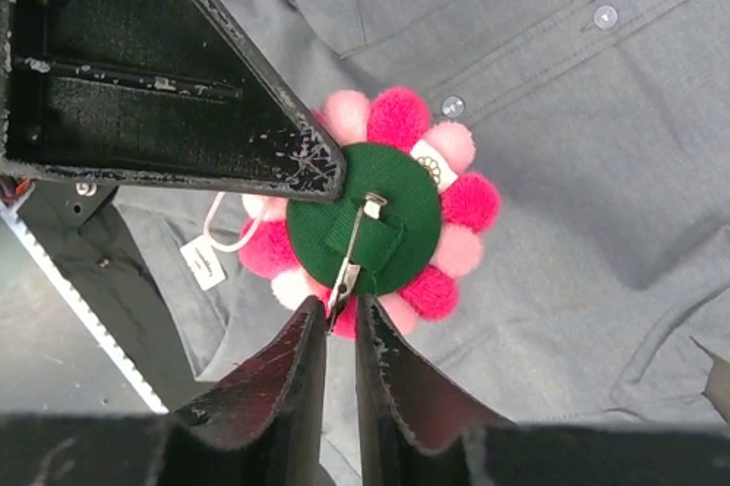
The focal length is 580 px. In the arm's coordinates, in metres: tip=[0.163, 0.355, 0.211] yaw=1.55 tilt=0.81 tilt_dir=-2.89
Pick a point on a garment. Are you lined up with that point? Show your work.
Garment: pixel (619, 19)
Where the gripper would land if lowered straight down: (342, 298)
Gap right in the image ~ 0.093 m
Gap up in the image ~ 0.109 m
Image right, in the arm's axes = (cos(yaw), sin(yaw)) = (cos(1.55), sin(1.55)) = (0.021, 1.000)
Image up, in the arm's axes = (-sin(yaw), cos(yaw)) = (-1.000, 0.021)
Move = gap right * image right + gap up * image up = 0.093 * (0.021, 1.000) + 0.109 * (-1.000, 0.021) = (-0.107, 0.095) m
New position = tip + move = (0.163, 0.355) + (-0.107, 0.095) = (0.056, 0.450) m
Length of the move = sqrt((-0.107)**2 + 0.095**2) = 0.143 m
Lined up (within 0.02 m)? 0.143 >= 0.02, so no
